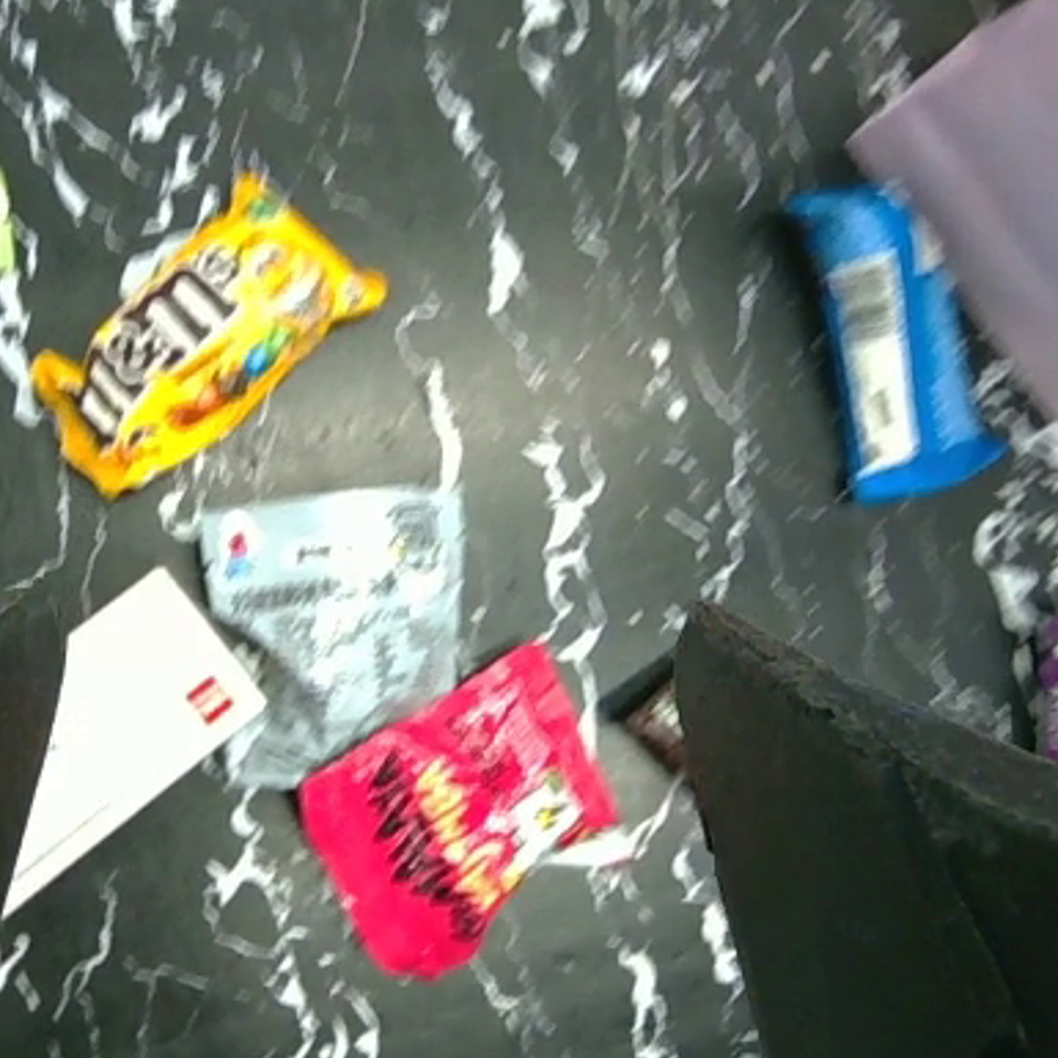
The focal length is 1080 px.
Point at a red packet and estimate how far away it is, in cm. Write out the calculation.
Position in the image: (430, 823)
Edges: (341, 895), (583, 748)
Size in pixels = sqrt((583 - 341)**2 + (895 - 748)**2) = 283 px
True size ~ 10.0 cm
Depth = focal length * true size / size in pixels = 1080 * 10.0 / 283 = 38.2 cm
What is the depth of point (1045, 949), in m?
0.066
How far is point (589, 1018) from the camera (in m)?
0.384
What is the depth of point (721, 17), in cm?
43.3
